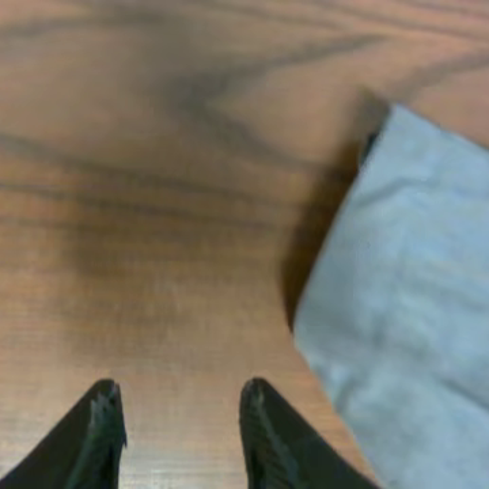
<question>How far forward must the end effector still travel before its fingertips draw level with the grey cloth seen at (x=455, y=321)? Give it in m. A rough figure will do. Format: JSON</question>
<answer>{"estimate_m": 0.09}</answer>
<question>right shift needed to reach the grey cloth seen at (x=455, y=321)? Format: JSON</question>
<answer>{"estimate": true}</answer>
